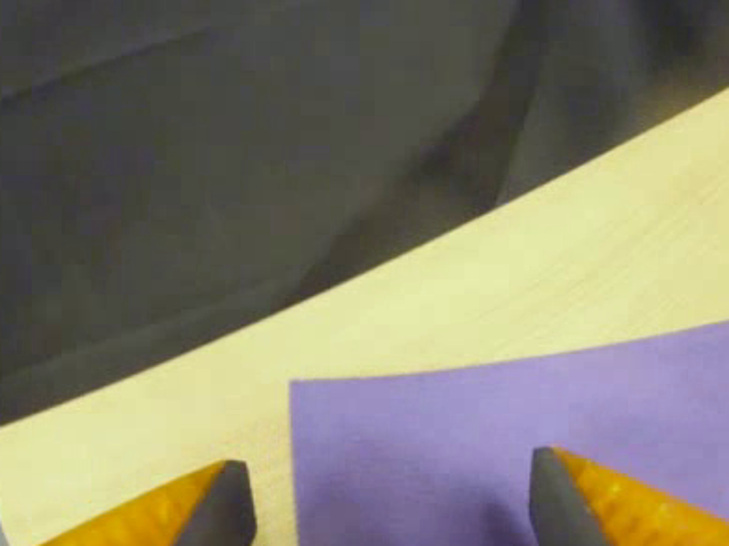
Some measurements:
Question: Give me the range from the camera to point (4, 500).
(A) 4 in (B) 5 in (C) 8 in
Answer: C

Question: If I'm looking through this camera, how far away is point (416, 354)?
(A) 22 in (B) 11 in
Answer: B

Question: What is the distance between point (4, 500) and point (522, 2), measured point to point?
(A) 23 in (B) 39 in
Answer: B

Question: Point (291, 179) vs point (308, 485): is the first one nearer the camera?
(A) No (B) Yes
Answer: A

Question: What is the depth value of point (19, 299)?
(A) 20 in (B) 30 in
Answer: B

